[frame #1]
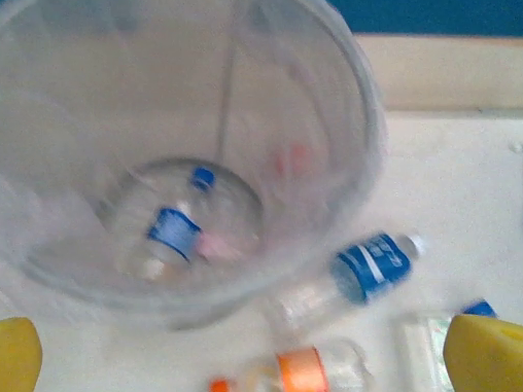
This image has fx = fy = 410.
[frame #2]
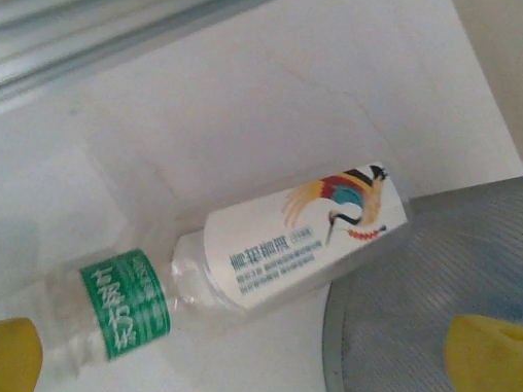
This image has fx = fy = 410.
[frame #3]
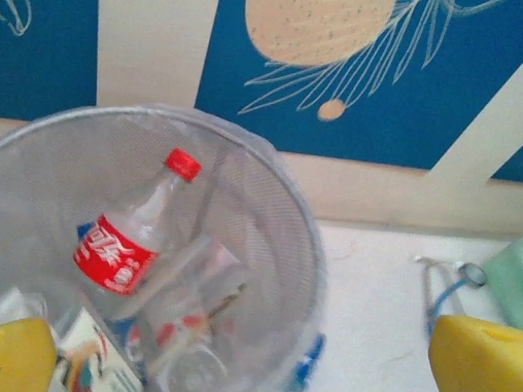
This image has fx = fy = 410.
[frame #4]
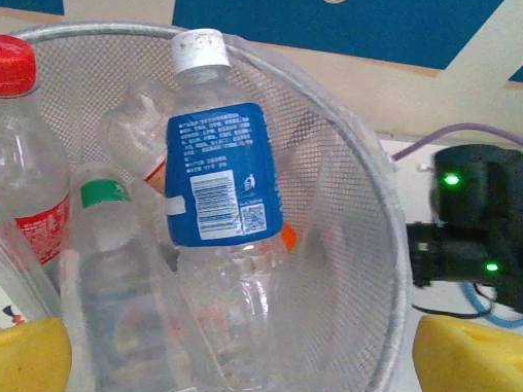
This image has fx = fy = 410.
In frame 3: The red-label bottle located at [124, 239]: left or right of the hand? Left.
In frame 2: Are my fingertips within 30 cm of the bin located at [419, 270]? Yes.
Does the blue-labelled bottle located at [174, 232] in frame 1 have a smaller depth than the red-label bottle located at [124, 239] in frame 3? No.
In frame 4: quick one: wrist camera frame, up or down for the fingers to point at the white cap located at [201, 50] Up.
